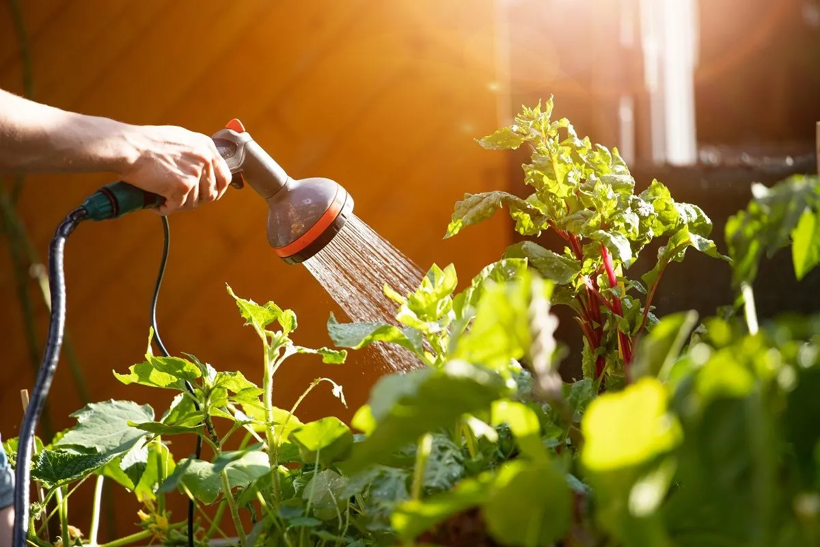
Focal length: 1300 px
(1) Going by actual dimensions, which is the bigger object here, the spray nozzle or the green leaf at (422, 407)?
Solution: In real life, the spray nozzle.
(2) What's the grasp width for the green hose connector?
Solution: Best guess: 32 millimeters.
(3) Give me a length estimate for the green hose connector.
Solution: Estimated 75 millimeters.
